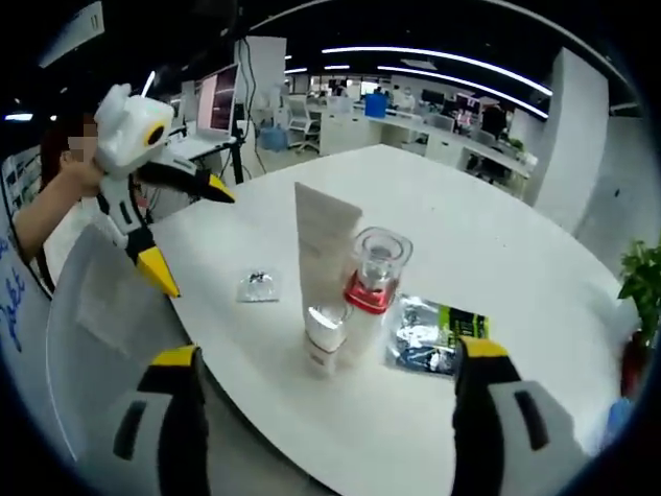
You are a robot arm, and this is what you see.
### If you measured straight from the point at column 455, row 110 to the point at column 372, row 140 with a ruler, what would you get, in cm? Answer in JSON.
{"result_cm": 245.0}

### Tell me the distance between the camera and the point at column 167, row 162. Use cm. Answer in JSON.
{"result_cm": 18.3}

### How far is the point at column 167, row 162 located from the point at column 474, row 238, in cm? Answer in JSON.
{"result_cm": 59.4}

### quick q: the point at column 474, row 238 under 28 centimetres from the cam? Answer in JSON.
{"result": false}

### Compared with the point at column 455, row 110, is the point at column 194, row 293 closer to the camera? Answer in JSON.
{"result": true}

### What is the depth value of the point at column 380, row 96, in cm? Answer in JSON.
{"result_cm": 231.6}

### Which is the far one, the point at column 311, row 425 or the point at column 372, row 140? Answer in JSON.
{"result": "point at column 372, row 140"}

